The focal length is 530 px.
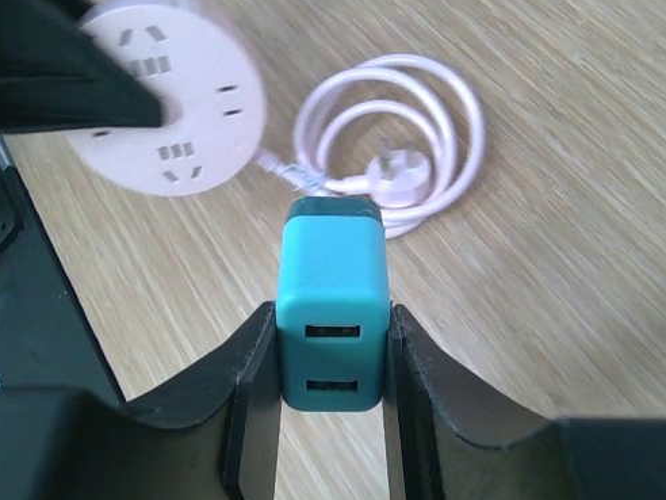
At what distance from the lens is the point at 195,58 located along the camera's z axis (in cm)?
25.0

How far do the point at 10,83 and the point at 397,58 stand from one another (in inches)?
8.33

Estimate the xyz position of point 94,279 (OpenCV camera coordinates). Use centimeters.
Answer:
(-19.2, 2.4, 42.9)

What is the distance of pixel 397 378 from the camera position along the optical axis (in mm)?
102

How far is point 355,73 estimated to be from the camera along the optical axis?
0.336 metres

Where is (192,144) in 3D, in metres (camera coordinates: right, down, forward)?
(-0.072, -0.054, 0.275)

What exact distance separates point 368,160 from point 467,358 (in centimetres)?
13.4

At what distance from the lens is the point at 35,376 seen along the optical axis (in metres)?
0.435

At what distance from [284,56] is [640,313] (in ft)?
0.915

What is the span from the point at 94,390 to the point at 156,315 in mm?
80

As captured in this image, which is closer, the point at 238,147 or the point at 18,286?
the point at 238,147

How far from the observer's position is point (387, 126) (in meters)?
0.332

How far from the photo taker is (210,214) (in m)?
0.385

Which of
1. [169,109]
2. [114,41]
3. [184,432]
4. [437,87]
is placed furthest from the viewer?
[437,87]

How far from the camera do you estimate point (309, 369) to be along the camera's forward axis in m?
0.125

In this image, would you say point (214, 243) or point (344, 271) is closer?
point (344, 271)

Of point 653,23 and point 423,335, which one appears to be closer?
point 423,335

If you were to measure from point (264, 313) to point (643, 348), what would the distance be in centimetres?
20.8

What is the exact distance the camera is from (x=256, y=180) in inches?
14.63

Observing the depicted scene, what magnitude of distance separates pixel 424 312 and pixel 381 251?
0.181m

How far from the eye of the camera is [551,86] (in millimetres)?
291

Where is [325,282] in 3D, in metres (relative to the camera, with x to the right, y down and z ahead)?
(-0.002, 0.007, 0.120)

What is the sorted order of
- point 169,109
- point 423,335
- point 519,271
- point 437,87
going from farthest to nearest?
1. point 437,87
2. point 519,271
3. point 169,109
4. point 423,335
